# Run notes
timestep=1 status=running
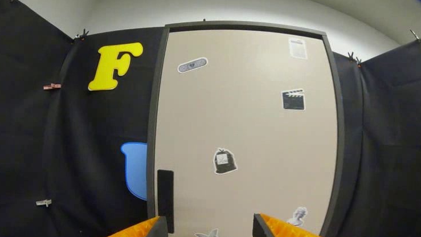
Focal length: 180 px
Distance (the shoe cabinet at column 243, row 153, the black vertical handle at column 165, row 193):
0.191 metres
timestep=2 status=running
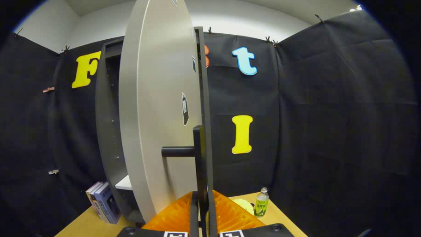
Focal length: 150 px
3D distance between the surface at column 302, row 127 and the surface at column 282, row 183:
0.454 metres
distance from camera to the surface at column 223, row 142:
0.854 metres
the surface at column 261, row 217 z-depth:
0.506 metres
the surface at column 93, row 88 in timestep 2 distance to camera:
0.683 metres
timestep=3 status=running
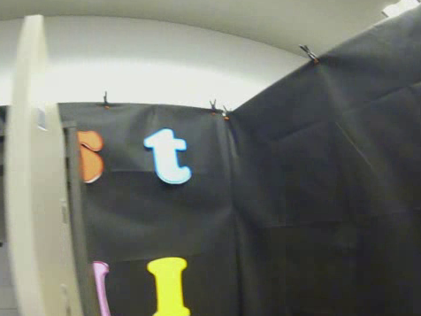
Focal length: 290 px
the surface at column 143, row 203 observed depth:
0.934 metres
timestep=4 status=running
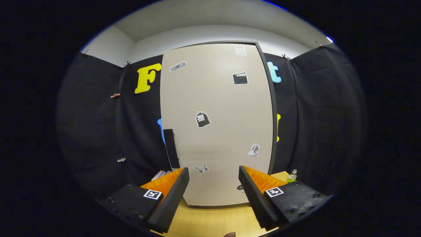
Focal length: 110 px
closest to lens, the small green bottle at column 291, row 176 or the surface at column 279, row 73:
the small green bottle at column 291, row 176
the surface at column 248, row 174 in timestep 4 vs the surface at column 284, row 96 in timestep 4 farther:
the surface at column 284, row 96 in timestep 4
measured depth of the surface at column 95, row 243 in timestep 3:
0.811 metres
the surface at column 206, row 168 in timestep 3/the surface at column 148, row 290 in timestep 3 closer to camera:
the surface at column 148, row 290 in timestep 3
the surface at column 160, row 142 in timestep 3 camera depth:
1.045 metres
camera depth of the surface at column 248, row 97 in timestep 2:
0.869 metres
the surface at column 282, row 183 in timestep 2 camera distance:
0.826 metres
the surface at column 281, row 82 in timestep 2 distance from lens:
0.887 metres
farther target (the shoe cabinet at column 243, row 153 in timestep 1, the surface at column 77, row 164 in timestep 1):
the surface at column 77, row 164 in timestep 1
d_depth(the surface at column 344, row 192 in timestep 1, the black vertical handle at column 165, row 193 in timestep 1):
0.340 metres
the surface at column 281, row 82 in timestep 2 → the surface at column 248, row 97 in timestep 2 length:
0.279 metres
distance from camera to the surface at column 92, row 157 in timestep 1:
0.729 metres
